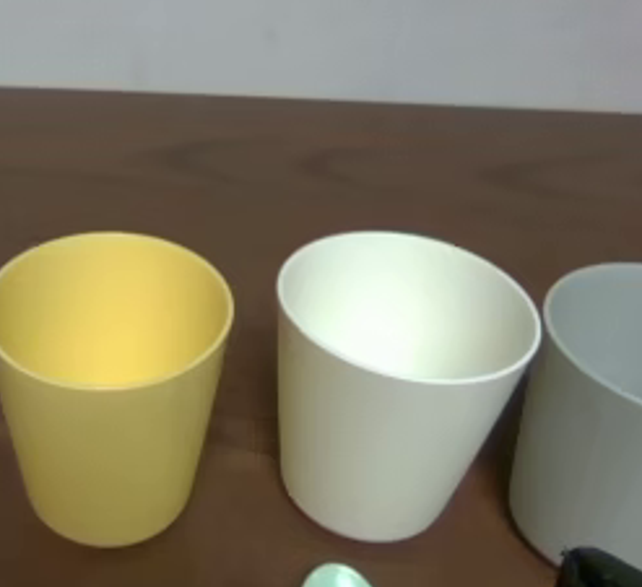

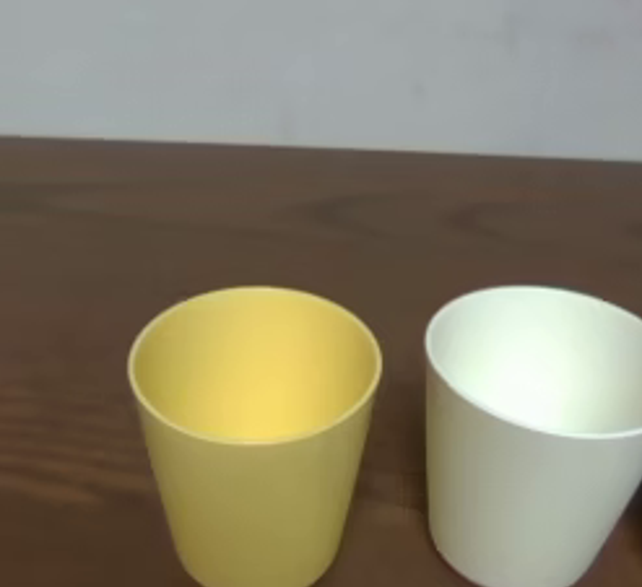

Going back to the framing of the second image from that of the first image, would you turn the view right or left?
left

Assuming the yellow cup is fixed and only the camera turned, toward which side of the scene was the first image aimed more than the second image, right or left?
right

